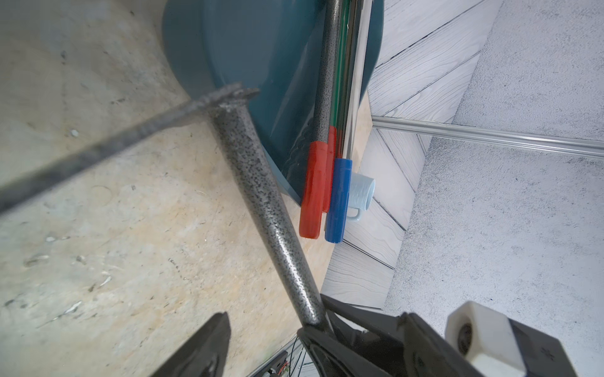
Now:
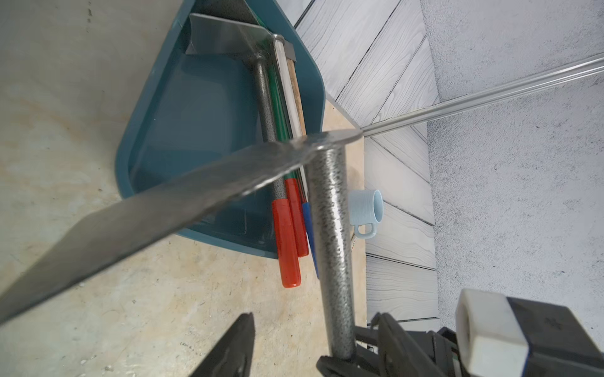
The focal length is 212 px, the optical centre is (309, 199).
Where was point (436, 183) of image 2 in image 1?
[421, 195]
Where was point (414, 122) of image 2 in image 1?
[421, 132]
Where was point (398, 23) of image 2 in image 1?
[467, 24]
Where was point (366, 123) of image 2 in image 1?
[379, 113]
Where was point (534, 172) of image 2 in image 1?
[500, 214]
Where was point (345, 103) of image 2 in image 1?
[373, 82]
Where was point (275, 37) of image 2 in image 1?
out of view
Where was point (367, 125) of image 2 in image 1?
[379, 115]
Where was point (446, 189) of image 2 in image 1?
[427, 203]
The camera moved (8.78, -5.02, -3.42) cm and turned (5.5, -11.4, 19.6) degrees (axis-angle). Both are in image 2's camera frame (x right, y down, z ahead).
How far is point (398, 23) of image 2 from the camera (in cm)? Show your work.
Match in image 1: (467, 24)
Lens distortion: small, but non-square pixels can throw off triangulation
Estimated depth ≈ 42.1 cm
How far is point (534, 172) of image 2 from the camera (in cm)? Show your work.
Match in image 1: (500, 214)
Lens distortion: small
With the camera's turn undone = (500, 214) rotated by (-5.5, 11.4, -19.6) degrees = (588, 151)
Disparity in x = 588 − 534 = 54 px
Pixels from centre = 588 − 309 = 279 px
Depth = (focal length × move right − pixels from centre × move ahead) ÷ disparity = (212 × 8.78 − 279 × (-3.42)) ÷ 54 = (1861.36 − (-954.18)) ÷ 54 = 2815.54 ÷ 54 = 52.1 cm
